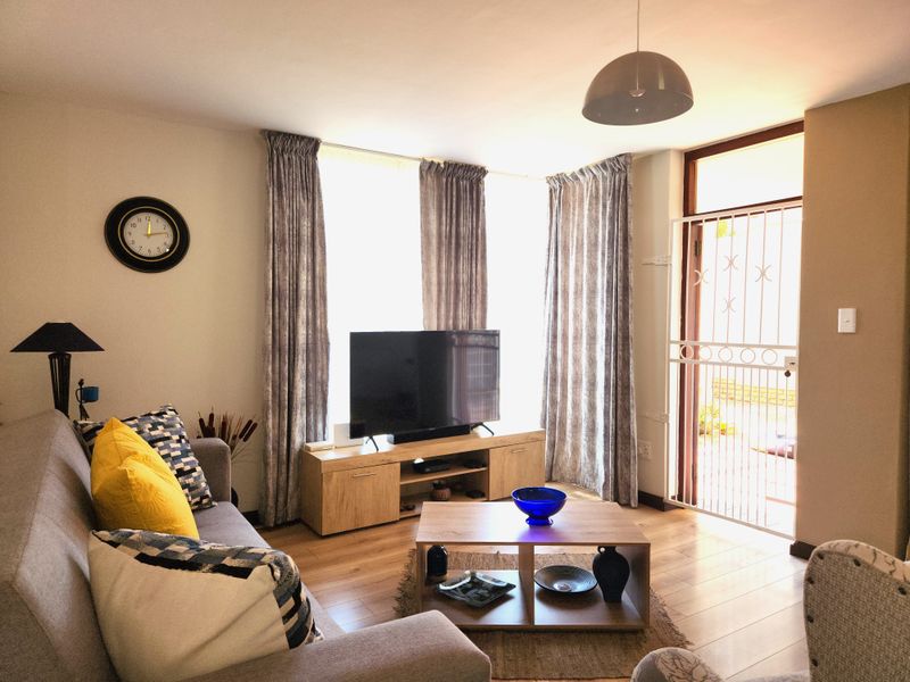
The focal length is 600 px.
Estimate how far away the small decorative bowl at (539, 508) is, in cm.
279.8
